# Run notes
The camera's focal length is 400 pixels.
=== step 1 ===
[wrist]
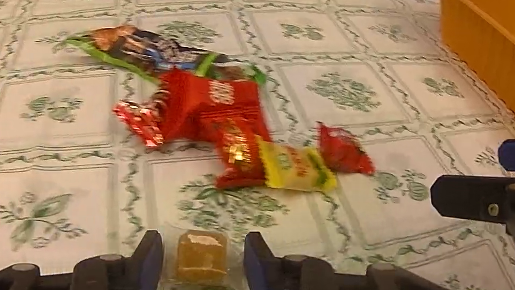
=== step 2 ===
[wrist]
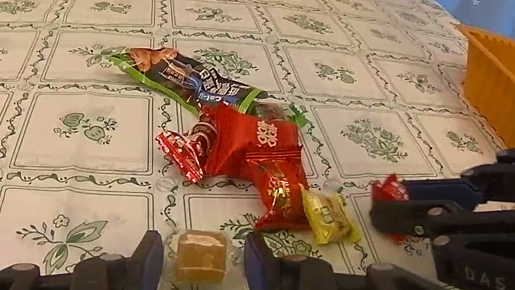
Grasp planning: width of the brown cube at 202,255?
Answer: 2.1 centimetres
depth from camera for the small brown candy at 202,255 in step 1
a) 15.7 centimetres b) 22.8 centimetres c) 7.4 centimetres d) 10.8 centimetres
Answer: a) 15.7 centimetres
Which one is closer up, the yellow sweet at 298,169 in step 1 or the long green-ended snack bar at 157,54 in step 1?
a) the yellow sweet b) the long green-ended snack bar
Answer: a) the yellow sweet
